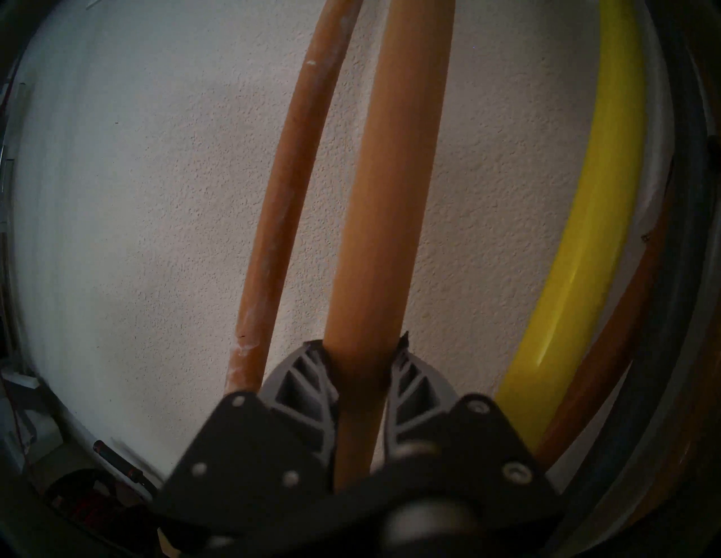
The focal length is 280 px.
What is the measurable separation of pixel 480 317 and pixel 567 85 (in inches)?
8.20

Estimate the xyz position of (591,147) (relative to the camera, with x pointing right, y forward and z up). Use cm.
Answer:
(8.9, 8.8, 4.8)

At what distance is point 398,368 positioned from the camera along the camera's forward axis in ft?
0.31

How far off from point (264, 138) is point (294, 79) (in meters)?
0.06

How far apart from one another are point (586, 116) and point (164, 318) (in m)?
0.49

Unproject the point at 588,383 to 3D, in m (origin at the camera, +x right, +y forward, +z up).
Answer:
(0.163, 0.166, -0.078)

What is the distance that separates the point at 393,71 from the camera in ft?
0.29

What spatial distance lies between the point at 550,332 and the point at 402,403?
0.06 meters

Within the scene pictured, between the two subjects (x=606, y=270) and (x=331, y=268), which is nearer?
(x=606, y=270)

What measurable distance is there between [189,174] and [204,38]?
0.15 m

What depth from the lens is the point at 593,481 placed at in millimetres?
139

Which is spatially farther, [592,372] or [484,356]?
[484,356]

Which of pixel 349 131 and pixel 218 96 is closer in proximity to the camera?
pixel 349 131

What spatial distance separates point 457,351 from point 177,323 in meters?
0.33

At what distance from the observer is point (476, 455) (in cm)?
5.5

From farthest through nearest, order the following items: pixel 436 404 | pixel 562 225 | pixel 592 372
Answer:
1. pixel 562 225
2. pixel 592 372
3. pixel 436 404

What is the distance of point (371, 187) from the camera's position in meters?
0.09

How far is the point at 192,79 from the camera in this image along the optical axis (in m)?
0.25

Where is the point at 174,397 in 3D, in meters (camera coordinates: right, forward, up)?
(-0.265, 0.362, -0.182)

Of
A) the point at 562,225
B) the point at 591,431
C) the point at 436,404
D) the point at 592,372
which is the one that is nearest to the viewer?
the point at 436,404

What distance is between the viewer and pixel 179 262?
0.997 feet

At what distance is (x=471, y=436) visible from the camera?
6.0cm

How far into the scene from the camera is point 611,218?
81 mm
